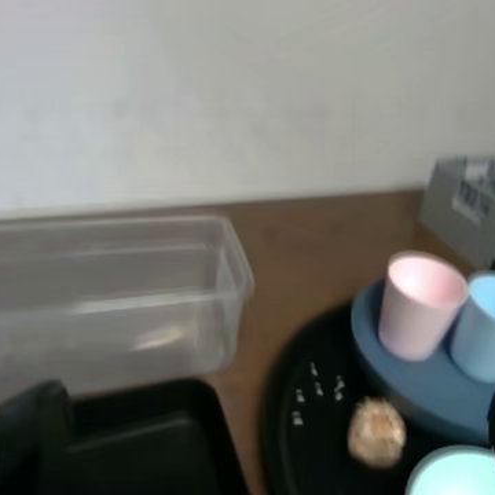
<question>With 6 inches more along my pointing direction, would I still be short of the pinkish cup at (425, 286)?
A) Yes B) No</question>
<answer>A</answer>
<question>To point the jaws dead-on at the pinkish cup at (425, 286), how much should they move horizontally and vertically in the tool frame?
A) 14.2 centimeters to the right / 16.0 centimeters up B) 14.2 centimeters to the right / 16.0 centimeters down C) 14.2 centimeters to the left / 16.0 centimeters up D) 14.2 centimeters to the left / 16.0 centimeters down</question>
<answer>B</answer>
